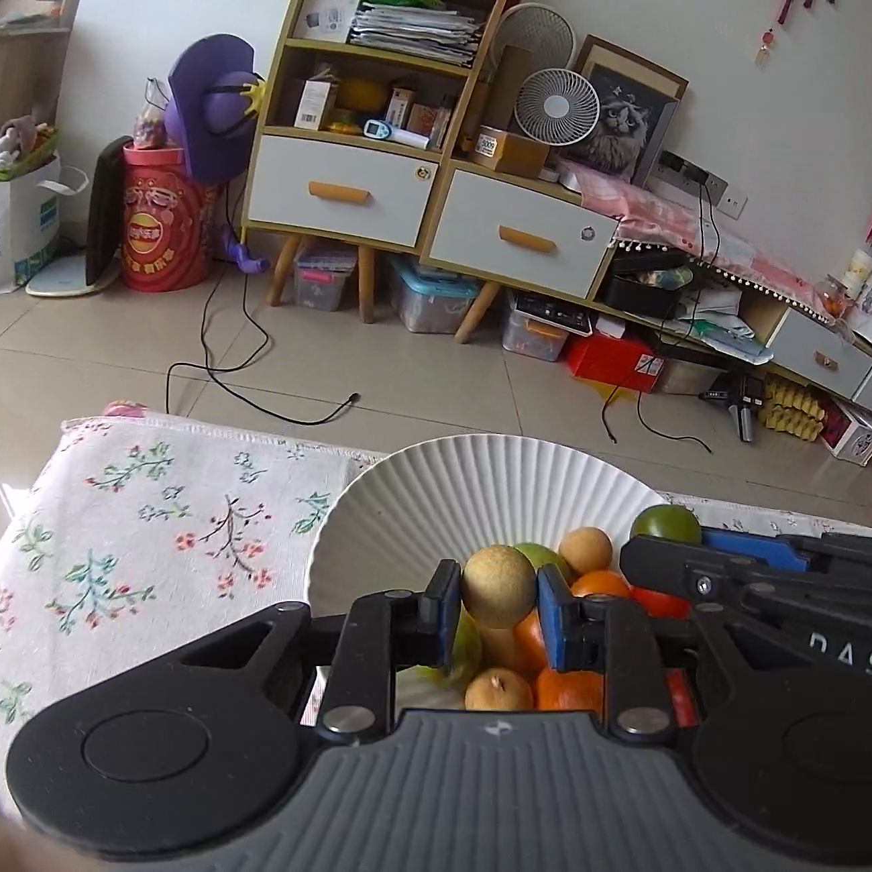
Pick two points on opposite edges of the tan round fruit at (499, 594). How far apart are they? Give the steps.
Physical span ≈ 2.4 cm
Edges: (499, 545), (499, 628)
Span in the image = 628 − 545 = 83 px
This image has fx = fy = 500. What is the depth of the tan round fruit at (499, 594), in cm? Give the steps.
Distance = focal length × physical span ÷ span in the image = 500 × 2.4 ÷ 83 = 14.5 cm
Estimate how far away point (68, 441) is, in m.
0.211
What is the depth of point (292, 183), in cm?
77.9
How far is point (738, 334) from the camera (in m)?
1.116
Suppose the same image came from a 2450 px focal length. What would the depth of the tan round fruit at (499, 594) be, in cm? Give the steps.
Distance = focal length × physical span ÷ span in the image = 2450 × 2.4 ÷ 83 = 70.8 cm
